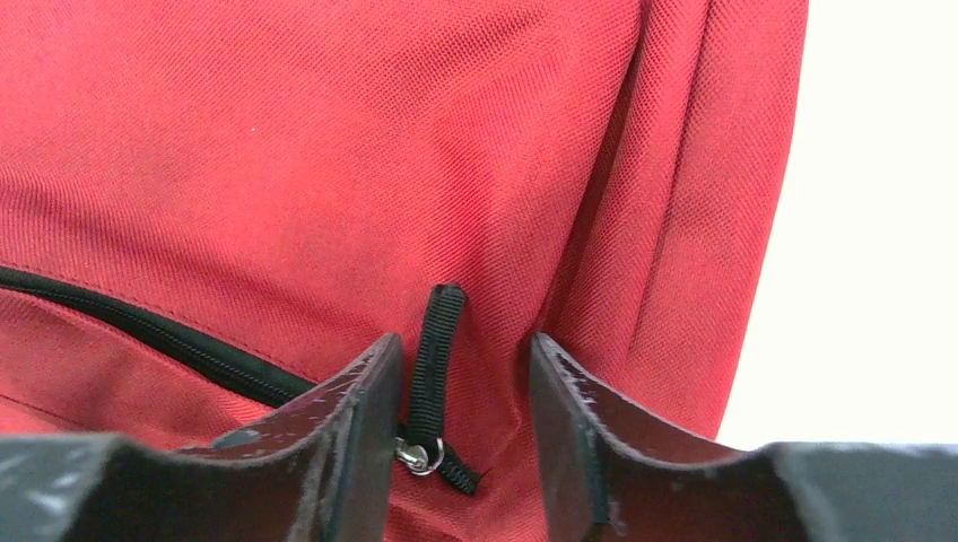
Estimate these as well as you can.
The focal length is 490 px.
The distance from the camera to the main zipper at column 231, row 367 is 144mm.
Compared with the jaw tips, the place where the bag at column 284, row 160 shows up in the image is higher.
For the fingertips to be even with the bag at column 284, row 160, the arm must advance 41mm.
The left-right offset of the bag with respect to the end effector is 55mm to the left.
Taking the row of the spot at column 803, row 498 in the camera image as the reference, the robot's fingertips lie above it.
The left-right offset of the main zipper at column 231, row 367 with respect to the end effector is 70mm to the left.
